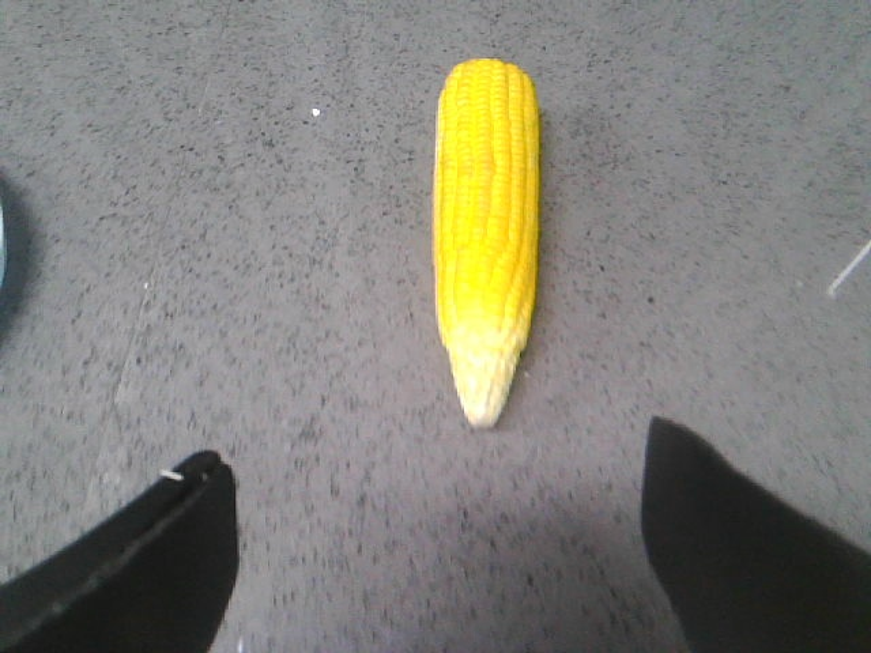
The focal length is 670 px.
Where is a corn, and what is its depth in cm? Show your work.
Location: (485, 189)
Endpoints: (433, 243), (536, 243)
Apparent span = 536 - 433 = 103 px
Actual span ≈ 4.5 cm
Depth = focal length × actual span / apparent span = 670 × 4.5 / 103 = 29.3 cm
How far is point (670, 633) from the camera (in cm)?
24.8
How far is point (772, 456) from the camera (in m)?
0.28
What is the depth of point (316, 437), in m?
0.28
